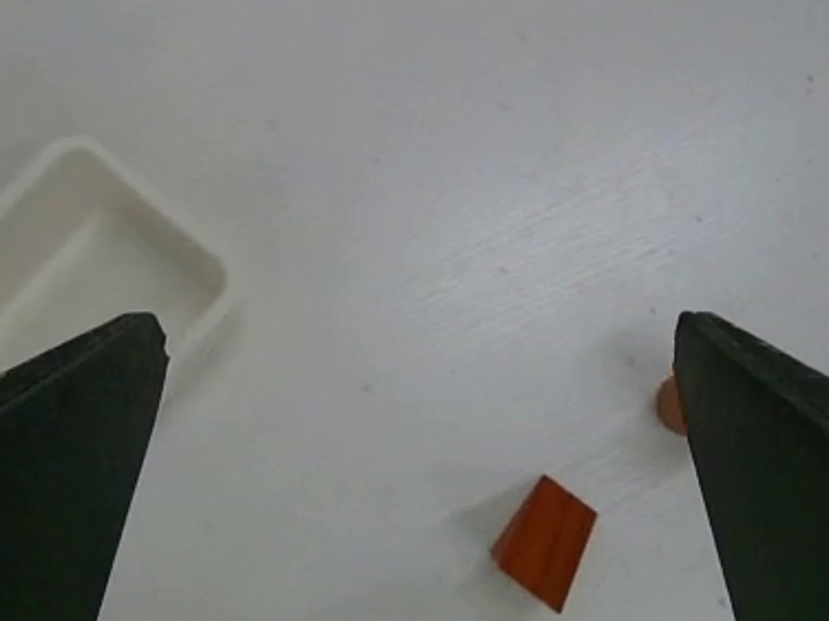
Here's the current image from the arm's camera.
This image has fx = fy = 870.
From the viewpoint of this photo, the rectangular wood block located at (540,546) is 0.34 m away.
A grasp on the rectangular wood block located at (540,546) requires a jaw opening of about 0.03 m.
